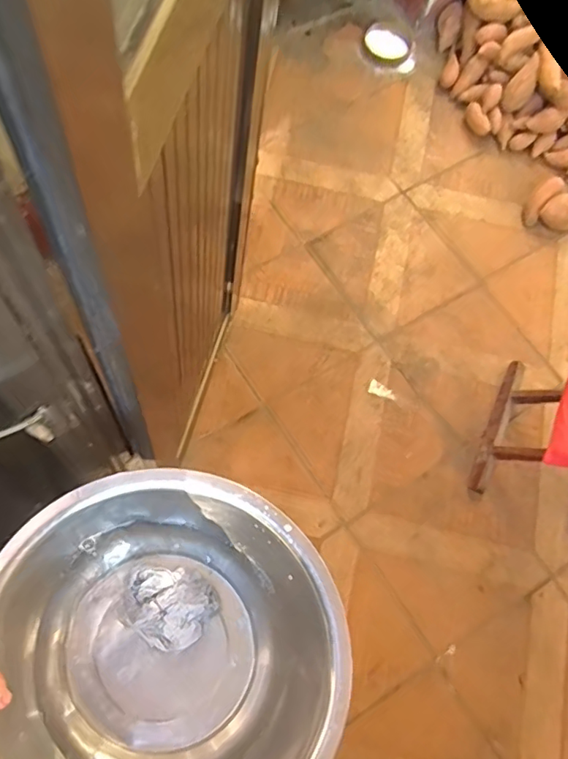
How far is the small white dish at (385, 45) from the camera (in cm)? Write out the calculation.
Opposite edges: (366, 28), (412, 71)
Actual span ≈ 17.1 cm
Apparent span = √((412 - 366)² + (71 - 28)²) = 63 px
Focal length ≈ 530 px
Distance from the camera = focal length · actual span / apparent span = 530 · 17.1 / 63 = 143.9 cm
